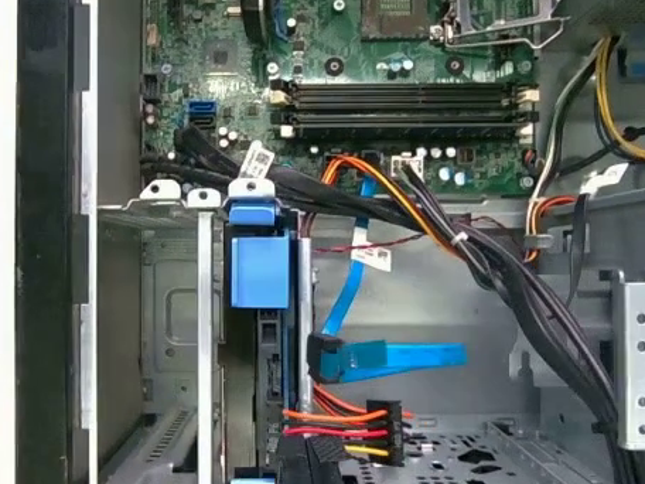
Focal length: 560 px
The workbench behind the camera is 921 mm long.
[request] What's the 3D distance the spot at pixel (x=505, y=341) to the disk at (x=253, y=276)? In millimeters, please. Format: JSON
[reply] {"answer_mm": 226}
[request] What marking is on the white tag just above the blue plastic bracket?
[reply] A black printed code
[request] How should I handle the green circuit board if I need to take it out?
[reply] Turn off and unplug the computer, ground yourself, and hold the board by its edges.
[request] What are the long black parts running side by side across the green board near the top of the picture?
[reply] They are memory slots on the motherboard.
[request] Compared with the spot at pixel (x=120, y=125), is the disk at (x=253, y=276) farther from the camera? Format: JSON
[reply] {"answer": false}
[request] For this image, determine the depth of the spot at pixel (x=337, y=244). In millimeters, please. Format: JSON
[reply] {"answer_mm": 367}
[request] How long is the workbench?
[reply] The workbench is 921 mm long.
